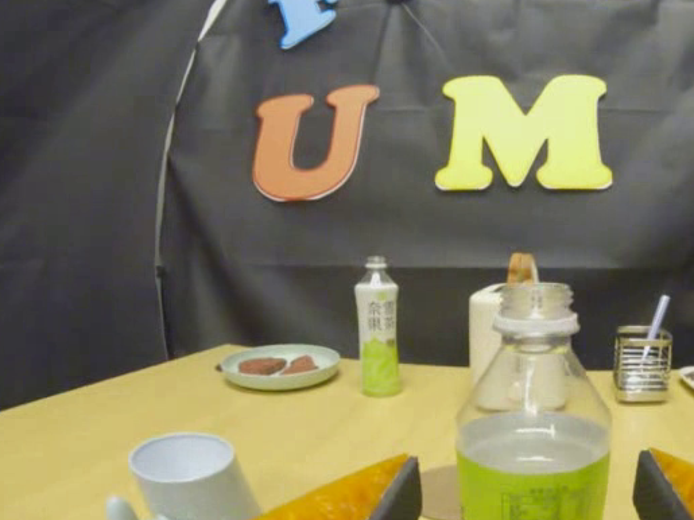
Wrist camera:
So how far away from us is the spot at (686,263) in this picture? Answer: ~60.5 cm
In terms of distance from the camera, does the spot at (392,202) exceed the spot at (267,57)? (yes/no) Answer: no
the depth at the spot at (673,27)? Answer: ~64.4 cm
